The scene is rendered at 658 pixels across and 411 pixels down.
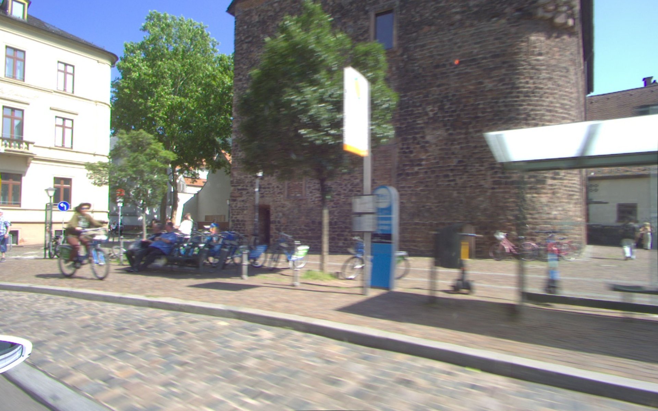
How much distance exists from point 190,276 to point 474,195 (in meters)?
11.8

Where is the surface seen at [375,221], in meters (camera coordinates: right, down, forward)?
(0.83, 0.17, 6.05)

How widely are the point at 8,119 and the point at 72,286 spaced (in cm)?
2332

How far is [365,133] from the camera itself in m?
6.13

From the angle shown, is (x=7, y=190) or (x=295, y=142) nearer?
(x=295, y=142)

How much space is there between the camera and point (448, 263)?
527 centimetres

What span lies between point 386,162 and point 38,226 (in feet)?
77.7

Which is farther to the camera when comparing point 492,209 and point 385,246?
point 492,209

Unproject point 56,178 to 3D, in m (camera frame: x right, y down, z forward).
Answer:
(-19.24, -2.27, 23.67)

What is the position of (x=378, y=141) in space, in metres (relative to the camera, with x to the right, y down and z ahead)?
(1.25, -1.73, 8.65)

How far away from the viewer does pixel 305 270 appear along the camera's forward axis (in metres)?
10.2

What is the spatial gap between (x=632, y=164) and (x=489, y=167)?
972 centimetres

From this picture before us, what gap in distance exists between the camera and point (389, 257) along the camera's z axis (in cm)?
686

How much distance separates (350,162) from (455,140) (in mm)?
7952

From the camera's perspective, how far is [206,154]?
4014cm

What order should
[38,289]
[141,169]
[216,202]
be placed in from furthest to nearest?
[216,202], [141,169], [38,289]

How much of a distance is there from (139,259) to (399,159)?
11.5 meters

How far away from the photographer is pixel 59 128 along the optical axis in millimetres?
24036

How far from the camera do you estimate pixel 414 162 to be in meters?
15.6

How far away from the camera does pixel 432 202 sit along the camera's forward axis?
49.9ft

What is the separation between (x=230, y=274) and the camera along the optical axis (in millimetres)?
8512

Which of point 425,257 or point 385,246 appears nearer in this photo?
point 385,246

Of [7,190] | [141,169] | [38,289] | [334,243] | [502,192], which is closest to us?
[38,289]
